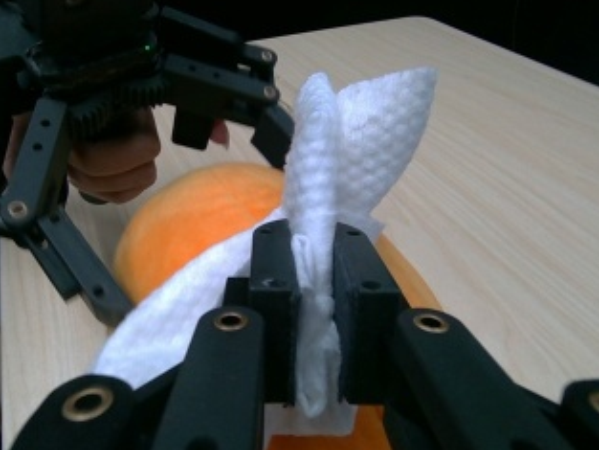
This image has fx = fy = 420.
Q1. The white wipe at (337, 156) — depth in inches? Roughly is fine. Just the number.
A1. 4

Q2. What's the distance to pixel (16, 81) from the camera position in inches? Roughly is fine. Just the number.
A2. 6

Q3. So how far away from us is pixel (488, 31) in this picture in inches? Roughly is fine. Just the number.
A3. 51

